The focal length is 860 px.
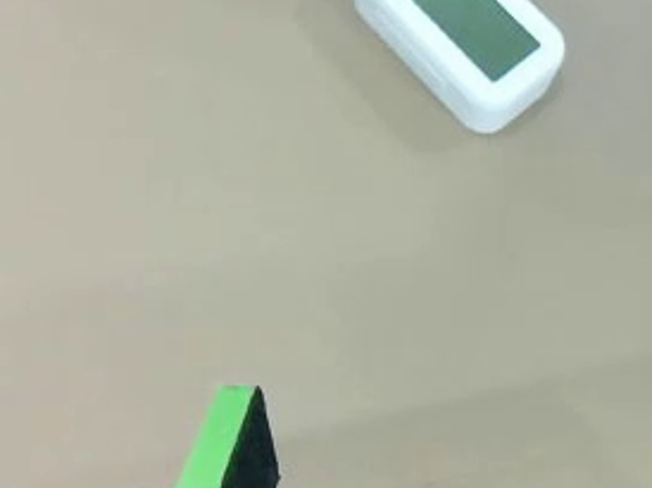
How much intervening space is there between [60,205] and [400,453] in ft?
0.83

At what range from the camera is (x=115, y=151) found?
53.5 centimetres

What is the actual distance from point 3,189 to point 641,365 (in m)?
0.41

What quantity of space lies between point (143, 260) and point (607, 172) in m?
0.29

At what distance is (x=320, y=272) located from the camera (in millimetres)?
507

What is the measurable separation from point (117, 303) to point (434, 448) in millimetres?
202

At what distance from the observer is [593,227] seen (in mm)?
501

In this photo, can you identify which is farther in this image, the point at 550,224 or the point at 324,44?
the point at 324,44

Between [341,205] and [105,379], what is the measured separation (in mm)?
174

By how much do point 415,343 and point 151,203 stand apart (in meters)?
0.18

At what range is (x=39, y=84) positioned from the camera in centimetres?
55.1

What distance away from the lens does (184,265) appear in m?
0.51

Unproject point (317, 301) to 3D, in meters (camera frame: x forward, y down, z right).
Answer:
(0.503, 0.033, -0.005)

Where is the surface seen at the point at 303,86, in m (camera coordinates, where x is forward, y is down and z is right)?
(0.537, -0.097, -0.015)

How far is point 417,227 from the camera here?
0.51 meters

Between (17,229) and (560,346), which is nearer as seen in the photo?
(560,346)

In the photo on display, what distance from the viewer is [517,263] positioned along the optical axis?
19.65 inches

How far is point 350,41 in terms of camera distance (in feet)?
1.78

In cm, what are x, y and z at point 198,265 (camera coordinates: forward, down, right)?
(51.3, 1.3, -7.6)

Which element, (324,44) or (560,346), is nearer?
(560,346)

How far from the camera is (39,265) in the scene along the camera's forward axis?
0.52 metres
